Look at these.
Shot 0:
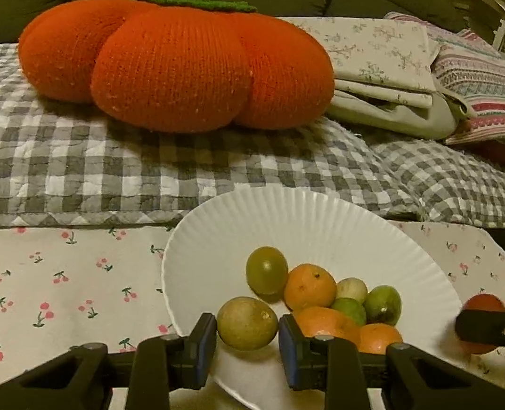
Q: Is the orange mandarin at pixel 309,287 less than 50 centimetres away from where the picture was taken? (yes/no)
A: Yes
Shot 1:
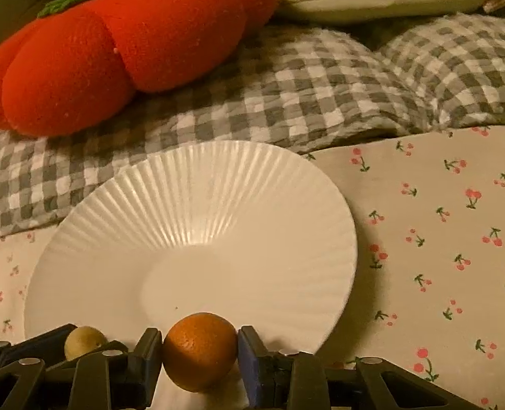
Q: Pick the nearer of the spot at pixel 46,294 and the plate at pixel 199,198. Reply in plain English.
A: Weighing the spot at pixel 46,294 against the plate at pixel 199,198 for camera distance, the nearer is the spot at pixel 46,294.
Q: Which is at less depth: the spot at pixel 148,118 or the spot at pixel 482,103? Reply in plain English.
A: Measured from the camera, the closer of the spot at pixel 148,118 and the spot at pixel 482,103 is the spot at pixel 482,103.
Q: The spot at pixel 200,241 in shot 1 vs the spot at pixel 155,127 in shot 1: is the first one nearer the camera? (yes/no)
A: Yes
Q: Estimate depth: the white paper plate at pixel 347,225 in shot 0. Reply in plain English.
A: Looking through the camera, the white paper plate at pixel 347,225 in shot 0 is about 29.1 centimetres away.
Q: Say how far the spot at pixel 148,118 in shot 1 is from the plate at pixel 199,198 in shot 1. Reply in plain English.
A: The plate at pixel 199,198 in shot 1 lies at a distance from the spot at pixel 148,118 in shot 1 of about 11.0 centimetres.
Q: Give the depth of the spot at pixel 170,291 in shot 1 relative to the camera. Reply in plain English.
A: From where the picture was taken, the spot at pixel 170,291 in shot 1 is about 24.4 centimetres away.
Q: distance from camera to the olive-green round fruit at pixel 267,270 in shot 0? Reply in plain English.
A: The olive-green round fruit at pixel 267,270 in shot 0 has a depth from the camera of 22.4 centimetres.
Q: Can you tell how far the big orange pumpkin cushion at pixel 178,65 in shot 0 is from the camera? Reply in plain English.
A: The distance from the camera to the big orange pumpkin cushion at pixel 178,65 in shot 0 is 24.5 centimetres.
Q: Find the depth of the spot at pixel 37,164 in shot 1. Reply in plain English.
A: The camera is separated from the spot at pixel 37,164 in shot 1 by 33.3 centimetres.
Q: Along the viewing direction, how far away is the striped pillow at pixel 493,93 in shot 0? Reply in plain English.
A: From where the picture was taken, the striped pillow at pixel 493,93 in shot 0 is about 51.5 centimetres away.
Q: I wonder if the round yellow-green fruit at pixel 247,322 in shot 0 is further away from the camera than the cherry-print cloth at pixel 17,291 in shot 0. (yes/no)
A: No
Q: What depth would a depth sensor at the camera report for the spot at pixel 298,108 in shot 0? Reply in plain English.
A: The depth of the spot at pixel 298,108 in shot 0 is 31.6 centimetres.
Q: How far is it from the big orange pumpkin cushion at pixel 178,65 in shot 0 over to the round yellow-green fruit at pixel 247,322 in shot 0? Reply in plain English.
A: Taking depth into account, the big orange pumpkin cushion at pixel 178,65 in shot 0 and the round yellow-green fruit at pixel 247,322 in shot 0 are 19.3 centimetres apart.
